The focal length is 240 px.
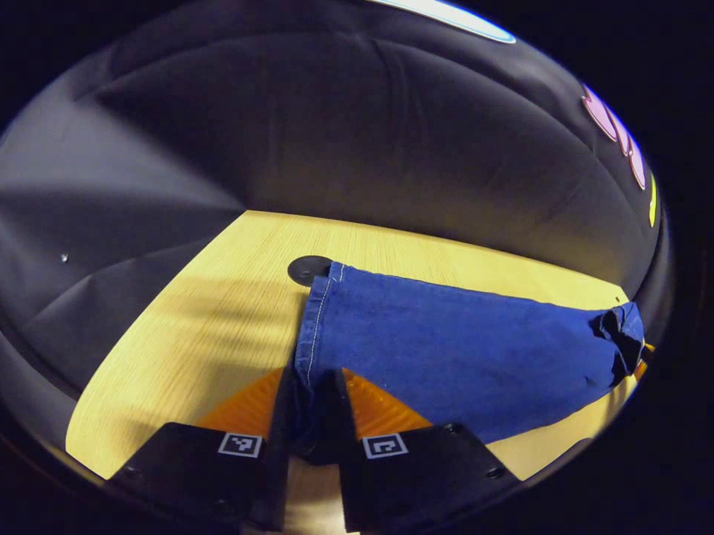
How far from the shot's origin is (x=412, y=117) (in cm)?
19.9

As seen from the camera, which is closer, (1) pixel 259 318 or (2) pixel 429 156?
(1) pixel 259 318

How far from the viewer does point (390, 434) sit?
0.230 feet

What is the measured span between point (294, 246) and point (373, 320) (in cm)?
14.4

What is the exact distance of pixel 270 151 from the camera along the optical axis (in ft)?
0.774

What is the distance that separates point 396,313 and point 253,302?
125 mm

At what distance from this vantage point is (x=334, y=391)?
0.374ft

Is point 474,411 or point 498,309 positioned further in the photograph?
point 498,309

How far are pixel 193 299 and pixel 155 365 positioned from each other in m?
0.082

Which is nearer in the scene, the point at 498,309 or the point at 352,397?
the point at 352,397

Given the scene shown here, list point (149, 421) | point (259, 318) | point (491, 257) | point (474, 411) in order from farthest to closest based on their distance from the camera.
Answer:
point (491, 257) → point (259, 318) → point (474, 411) → point (149, 421)

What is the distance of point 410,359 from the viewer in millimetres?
164

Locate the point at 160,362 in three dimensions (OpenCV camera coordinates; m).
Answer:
(-0.141, 0.081, 0.117)

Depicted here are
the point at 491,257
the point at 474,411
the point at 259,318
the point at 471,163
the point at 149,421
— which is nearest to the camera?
the point at 149,421

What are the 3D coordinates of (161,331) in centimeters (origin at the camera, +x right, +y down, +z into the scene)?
(-15.6, 6.1, 13.9)

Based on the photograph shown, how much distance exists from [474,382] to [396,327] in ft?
0.283

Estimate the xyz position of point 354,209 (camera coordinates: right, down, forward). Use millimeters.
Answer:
(-2, -90, 320)

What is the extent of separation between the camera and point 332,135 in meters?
0.223

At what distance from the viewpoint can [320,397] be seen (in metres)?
0.123

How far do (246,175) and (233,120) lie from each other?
90 mm

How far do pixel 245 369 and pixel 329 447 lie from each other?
3.95 inches

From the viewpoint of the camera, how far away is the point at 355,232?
32.0 centimetres

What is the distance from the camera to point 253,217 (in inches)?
12.55
